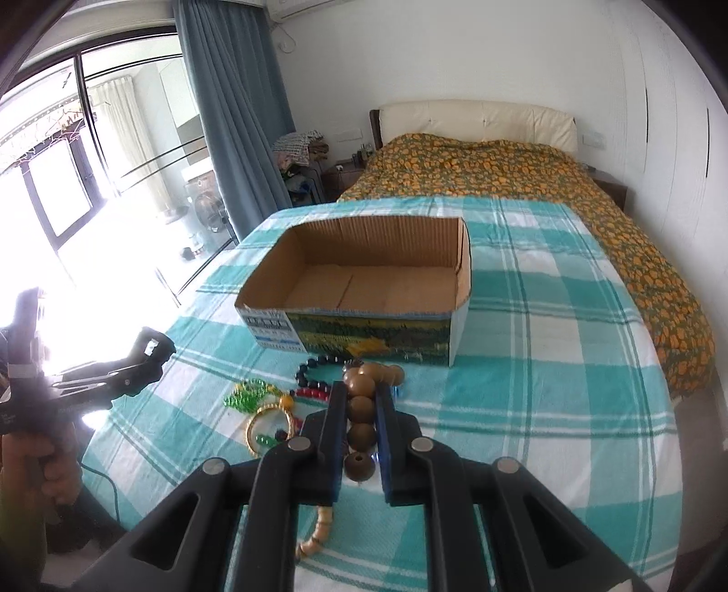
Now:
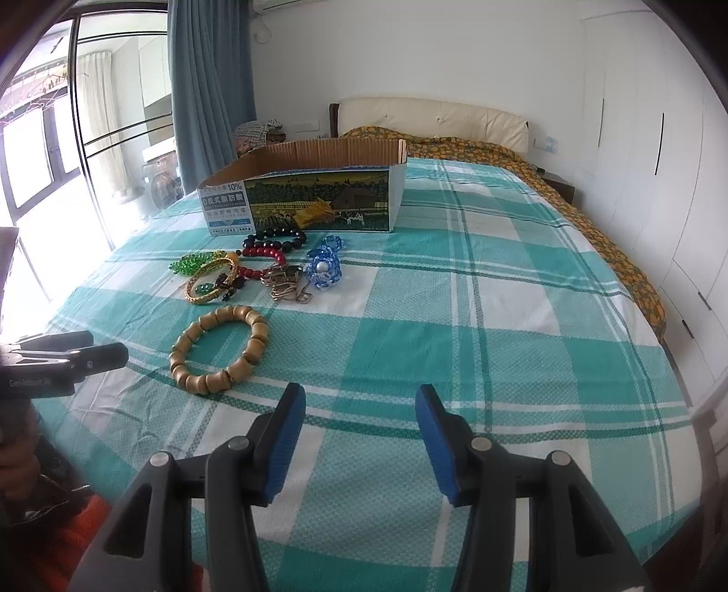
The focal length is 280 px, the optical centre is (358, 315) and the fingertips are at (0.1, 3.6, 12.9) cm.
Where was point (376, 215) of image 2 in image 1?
[435, 355]
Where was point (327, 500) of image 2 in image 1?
out of view
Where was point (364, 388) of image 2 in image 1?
[408, 567]
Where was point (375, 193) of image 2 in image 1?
[435, 337]
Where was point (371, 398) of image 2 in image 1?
[413, 574]
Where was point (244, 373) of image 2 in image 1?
[315, 550]
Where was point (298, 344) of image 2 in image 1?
[358, 525]
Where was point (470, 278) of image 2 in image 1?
[522, 442]
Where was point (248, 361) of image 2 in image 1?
[318, 543]
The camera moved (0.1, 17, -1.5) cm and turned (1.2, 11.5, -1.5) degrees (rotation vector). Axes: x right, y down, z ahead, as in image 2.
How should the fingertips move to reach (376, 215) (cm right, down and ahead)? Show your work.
Same point in image 1: (435, 355)
Lens distortion: small
With the camera's turn undone = (435, 355) rotated by (-1.2, -11.5, 1.5) degrees = (376, 361)
Shift in y = 361 - 215 = 146 px
Pixels from centre = 361 - 315 = 46 px
Depth = (focal length * move down - pixels from centre * move ahead) / shift = (280 * 17 - 46 * (-1.5)) / 146 = (4760 - (-69)) / 146 = 4829 / 146 = 33.1 cm
Right of the camera ≈ 2.1 cm
Down from the camera ≈ -12.3 cm
From the fingertips = (right, down, depth) - fingertips = (2.1, -12.3, 33.1) - (0.1, 3.6, 12.9) = (2.0, -15.9, 20.2) cm
Between the fingers? no
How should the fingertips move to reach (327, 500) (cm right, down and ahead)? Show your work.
Same point in image 1: out of view, so can't triangulate
Estimated depth ≈ 12.4 cm
Right of the camera ≈ -1.7 cm
Down from the camera ≈ 9.8 cm
From the fingertips = (right, down, depth) - fingertips = (-1.7, 9.8, 12.4) - (0.1, 3.6, 12.9) = (-1.8, 6.2, -0.5) cm
Between the fingers? no
